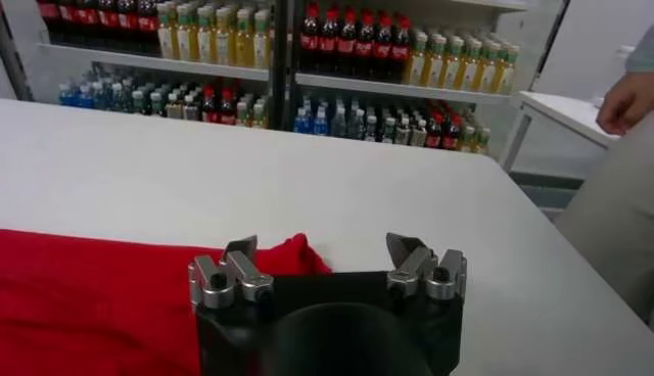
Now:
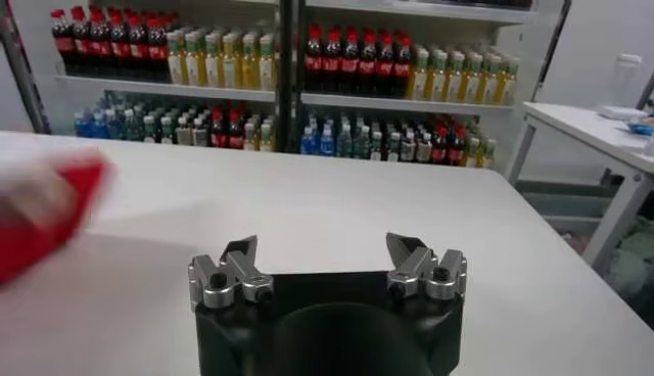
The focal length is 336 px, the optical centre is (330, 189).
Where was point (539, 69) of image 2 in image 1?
[537, 59]
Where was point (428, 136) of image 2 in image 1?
[423, 122]
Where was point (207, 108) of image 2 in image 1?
[199, 85]
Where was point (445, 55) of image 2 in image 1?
[443, 40]
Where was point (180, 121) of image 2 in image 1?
[170, 97]
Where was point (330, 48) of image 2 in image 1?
[327, 27]
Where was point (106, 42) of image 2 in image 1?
[93, 10]
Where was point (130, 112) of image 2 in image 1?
[118, 86]
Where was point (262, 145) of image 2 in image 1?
[254, 125]
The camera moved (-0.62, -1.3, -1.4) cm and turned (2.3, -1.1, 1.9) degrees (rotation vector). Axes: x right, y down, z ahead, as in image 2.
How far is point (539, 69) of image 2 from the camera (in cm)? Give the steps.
Match in image 1: (537, 59)
Lens distortion: small
Corrected for the turn = (537, 59) rotated by (-2.3, 1.1, -1.9) degrees = (539, 66)
Shift in y = 66 − 69 = -3 px, too small to triangulate
Depth ≈ 122.4 cm
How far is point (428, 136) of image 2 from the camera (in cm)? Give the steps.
Match in image 1: (423, 122)
Lens distortion: small
Corrected for the turn = (423, 122) rotated by (-2.3, 1.1, -1.9) degrees = (427, 132)
Shift in y = 132 − 136 = -4 px, too small to triangulate
Depth ≈ 143.1 cm
